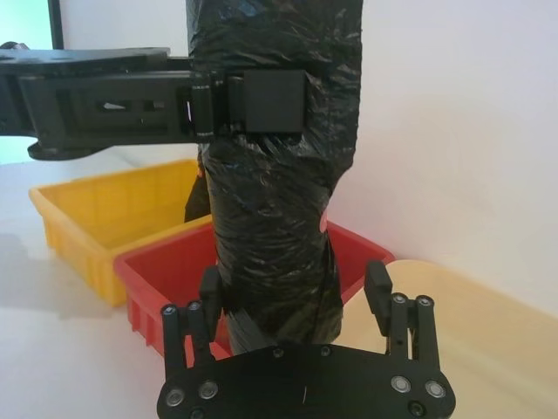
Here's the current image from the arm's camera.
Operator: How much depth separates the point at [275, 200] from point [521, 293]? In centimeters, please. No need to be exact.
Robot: 21
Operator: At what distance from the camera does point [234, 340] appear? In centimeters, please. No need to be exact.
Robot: 17
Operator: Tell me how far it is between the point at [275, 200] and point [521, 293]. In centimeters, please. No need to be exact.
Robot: 33
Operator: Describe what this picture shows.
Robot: A robot gripper and another black mechanical arm are near a long object wrapped in black plastic, with yellow, red and cream bins behind on a white surface.
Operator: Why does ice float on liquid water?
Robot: Ice is less dense than liquid water because water expands when it freezes.
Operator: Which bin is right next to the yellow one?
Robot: The red bin
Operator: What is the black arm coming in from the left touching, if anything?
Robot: It appears to be touching the object wrapped in black plastic
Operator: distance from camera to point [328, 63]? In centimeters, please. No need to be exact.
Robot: 10
